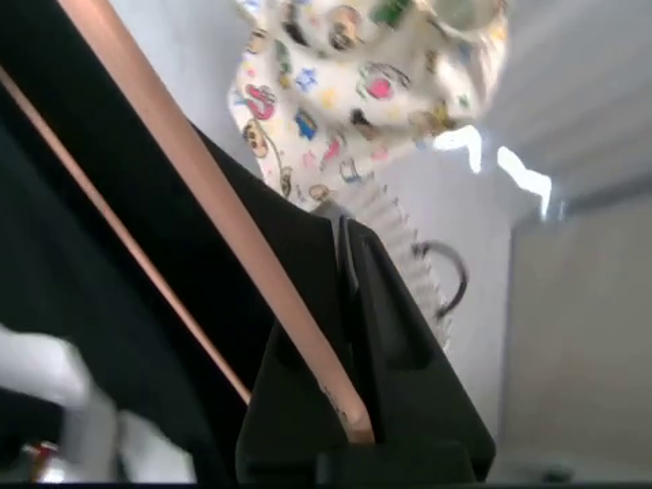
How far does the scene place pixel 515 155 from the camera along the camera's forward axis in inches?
68.72

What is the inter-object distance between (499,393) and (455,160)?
825mm

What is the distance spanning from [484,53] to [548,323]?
1.379m

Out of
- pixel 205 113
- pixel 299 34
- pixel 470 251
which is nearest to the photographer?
pixel 299 34

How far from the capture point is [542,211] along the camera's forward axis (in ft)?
5.605

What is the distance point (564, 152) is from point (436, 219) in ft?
1.927

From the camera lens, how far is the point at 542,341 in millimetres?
1470

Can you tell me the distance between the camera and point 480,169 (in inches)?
65.85

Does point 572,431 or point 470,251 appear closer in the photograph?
point 572,431

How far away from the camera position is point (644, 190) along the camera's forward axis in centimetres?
140.9

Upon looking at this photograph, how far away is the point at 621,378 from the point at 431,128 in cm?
119.8

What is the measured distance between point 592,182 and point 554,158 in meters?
0.216

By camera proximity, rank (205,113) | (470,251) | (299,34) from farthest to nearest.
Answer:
(470,251) → (205,113) → (299,34)

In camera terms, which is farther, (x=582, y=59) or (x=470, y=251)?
(x=470, y=251)

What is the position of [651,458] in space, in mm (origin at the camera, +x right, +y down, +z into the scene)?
(792, 522, 1095)

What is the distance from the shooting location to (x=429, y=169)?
1.575 meters

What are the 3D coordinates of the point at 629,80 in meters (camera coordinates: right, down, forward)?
(0.902, -0.487, 1.332)

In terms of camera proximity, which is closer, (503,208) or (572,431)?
(572,431)

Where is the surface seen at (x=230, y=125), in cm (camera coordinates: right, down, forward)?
(-28.0, -34.9, 126.3)

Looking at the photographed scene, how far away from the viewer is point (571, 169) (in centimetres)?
174.7

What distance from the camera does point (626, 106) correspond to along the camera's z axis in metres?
1.419

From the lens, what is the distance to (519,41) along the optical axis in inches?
51.10

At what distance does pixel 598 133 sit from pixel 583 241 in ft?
1.250
